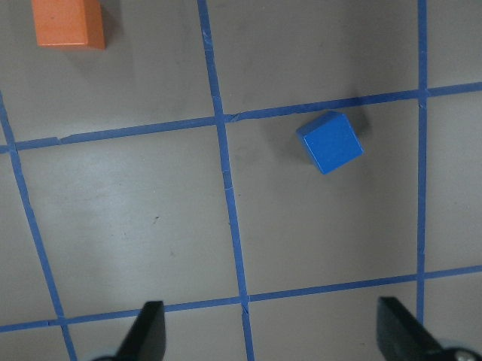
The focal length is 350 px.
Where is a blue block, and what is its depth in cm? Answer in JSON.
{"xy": [328, 138], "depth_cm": 36.4}
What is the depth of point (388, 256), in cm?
45.7
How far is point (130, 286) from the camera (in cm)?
45.9
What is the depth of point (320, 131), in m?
0.362
